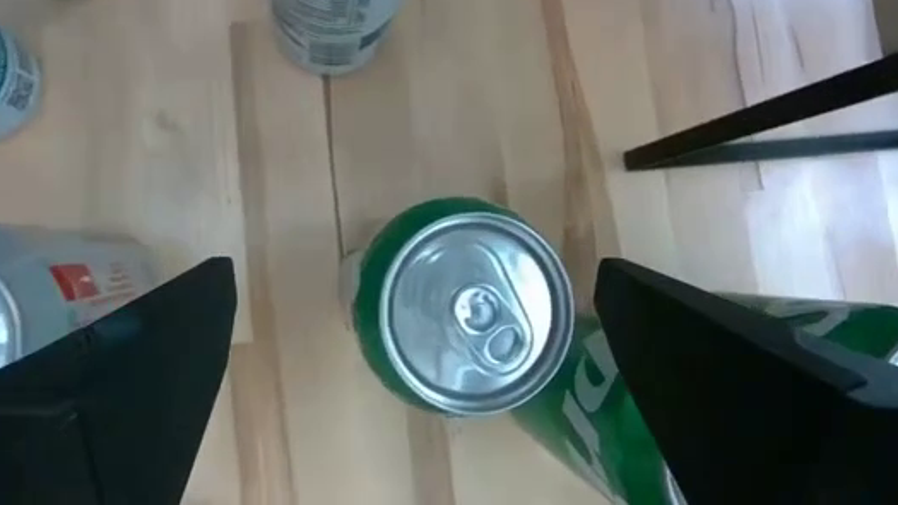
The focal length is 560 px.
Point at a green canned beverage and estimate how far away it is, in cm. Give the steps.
Position in the image: (455, 285)
Opposite edges: (412, 210), (510, 406)
Size in pixels = sqrt((510 - 412)^2 + (406 - 210)^2) = 219 px
Physical size ≈ 5.9 cm
Depth = focal length * physical size / size in pixels = 560 * 5.9 / 219 = 15.1 cm
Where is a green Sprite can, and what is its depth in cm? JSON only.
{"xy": [584, 420], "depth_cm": 18.5}
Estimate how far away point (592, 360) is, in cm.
19.4
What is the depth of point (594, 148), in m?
0.289
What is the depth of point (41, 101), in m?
0.260
